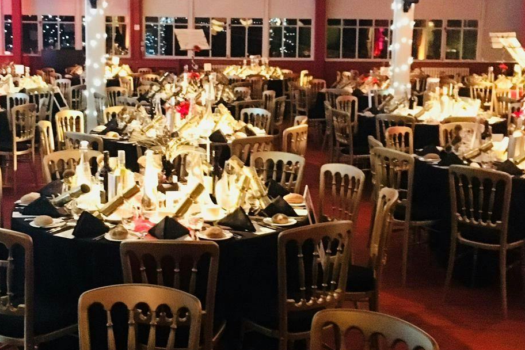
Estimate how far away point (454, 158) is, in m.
5.516
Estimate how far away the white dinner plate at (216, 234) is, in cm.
353.7
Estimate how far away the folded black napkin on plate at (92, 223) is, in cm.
356.2
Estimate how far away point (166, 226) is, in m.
3.467
